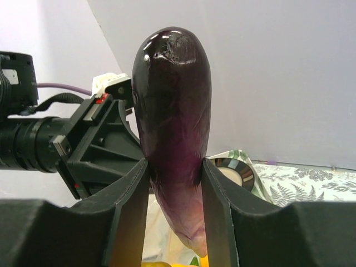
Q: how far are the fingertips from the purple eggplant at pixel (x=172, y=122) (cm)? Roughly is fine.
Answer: 5 centimetres
